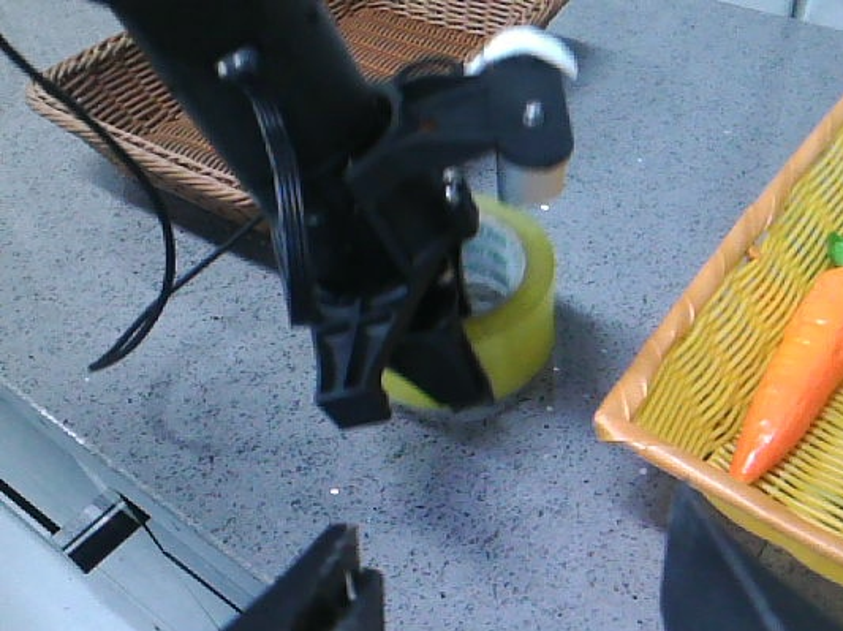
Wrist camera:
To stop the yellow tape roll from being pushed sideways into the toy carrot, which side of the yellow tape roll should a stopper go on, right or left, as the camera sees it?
right
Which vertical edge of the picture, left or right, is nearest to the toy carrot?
right
